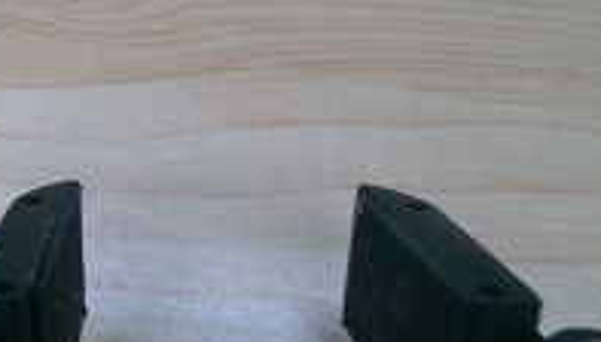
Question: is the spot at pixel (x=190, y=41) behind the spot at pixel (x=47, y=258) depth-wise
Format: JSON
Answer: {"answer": true}

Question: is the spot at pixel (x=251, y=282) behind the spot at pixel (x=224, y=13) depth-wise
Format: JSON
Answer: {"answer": false}

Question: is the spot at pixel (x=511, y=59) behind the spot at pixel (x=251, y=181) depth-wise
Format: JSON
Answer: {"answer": true}

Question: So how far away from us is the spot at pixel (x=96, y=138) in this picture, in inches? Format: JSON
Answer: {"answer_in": 5.3}

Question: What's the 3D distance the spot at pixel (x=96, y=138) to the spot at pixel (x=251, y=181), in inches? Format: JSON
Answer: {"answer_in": 1.3}

